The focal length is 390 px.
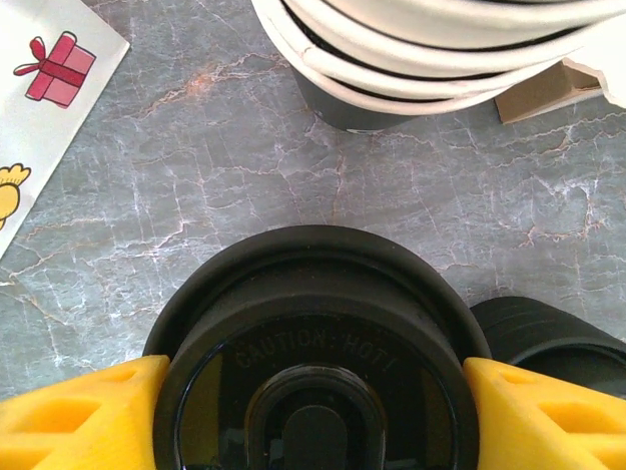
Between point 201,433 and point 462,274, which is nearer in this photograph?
point 201,433

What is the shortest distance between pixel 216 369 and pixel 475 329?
0.059 metres

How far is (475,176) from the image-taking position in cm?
20.7

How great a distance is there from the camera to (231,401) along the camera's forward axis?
80mm

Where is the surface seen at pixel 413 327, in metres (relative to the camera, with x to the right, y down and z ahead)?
(0.020, 0.018, 0.076)

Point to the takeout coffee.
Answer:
[315,365]

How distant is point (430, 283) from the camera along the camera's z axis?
0.291ft

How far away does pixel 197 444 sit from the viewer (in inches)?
3.17

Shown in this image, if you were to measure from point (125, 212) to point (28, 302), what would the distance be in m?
0.071

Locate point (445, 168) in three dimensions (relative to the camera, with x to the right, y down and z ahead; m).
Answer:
(0.070, -0.035, 0.206)

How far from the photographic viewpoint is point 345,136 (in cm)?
20.4

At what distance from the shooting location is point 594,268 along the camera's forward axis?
0.694 ft

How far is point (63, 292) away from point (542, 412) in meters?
0.223

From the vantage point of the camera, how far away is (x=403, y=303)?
0.271ft

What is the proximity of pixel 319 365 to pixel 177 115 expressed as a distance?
0.168 m

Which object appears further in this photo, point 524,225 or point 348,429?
point 524,225

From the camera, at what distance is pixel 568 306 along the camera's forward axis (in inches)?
8.38
